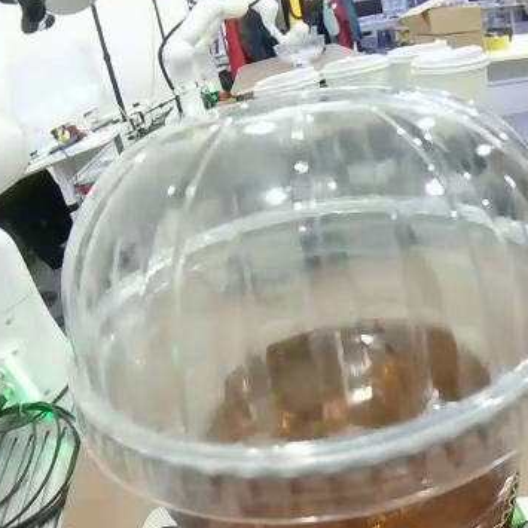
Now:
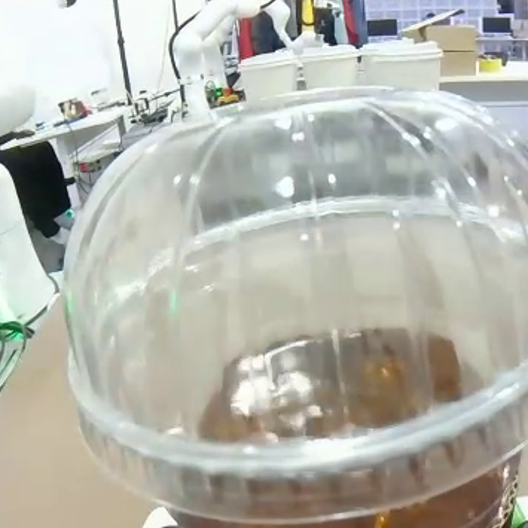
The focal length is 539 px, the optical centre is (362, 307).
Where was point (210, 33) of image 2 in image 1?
[199, 38]
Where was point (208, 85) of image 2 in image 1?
[203, 90]
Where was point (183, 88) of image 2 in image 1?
[179, 99]
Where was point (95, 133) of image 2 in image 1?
[93, 154]
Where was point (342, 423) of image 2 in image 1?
moved
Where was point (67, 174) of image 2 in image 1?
[69, 201]
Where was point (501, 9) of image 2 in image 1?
out of view
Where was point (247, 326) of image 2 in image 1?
moved
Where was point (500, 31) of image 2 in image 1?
out of view
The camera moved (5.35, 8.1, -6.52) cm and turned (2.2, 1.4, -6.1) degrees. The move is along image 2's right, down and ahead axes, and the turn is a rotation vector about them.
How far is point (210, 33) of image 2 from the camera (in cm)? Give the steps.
In image 1: (199, 38)
Lens distortion: too large to triangulate
Depth ~ 208.5 cm
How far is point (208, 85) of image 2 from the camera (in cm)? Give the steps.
In image 1: (203, 90)
Lens distortion: too large to triangulate
Depth ~ 232.2 cm
